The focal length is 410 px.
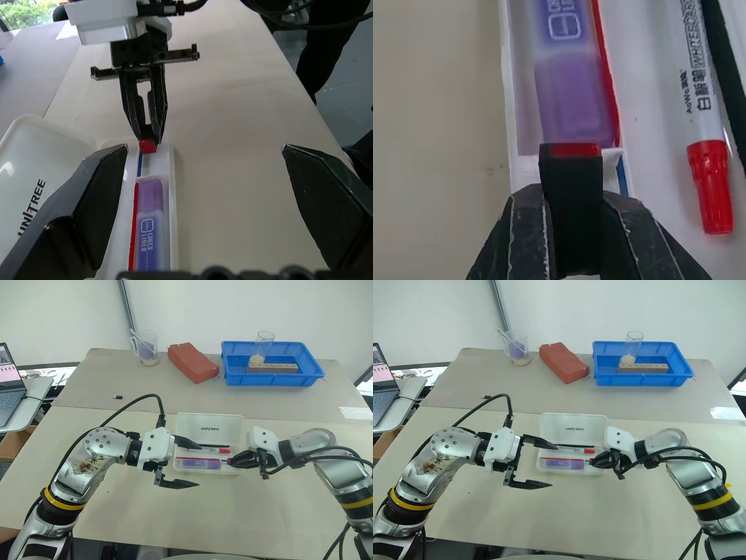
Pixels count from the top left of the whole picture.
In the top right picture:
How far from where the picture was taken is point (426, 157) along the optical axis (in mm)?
151

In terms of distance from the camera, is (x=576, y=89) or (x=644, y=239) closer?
(x=644, y=239)

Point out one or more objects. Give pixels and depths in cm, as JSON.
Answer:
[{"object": "black strip", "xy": [734, 106], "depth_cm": 15.6}]

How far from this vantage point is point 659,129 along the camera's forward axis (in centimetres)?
15.8

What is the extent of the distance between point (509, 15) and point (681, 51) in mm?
71

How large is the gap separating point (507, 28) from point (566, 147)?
0.088 m

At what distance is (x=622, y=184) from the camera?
0.143 metres

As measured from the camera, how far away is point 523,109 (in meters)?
0.155

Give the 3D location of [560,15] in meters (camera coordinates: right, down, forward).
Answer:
(0.001, -0.048, 0.160)

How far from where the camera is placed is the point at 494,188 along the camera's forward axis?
14.9cm

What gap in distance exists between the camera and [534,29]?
0.532ft

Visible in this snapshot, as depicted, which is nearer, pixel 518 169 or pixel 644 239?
pixel 644 239

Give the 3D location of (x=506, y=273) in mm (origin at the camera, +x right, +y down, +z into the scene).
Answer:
(-8, 21, 64)

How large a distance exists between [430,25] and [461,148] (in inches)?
2.29

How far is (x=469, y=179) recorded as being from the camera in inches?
5.87

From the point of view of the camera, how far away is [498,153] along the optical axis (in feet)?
0.505

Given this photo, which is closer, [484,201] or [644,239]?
[644,239]
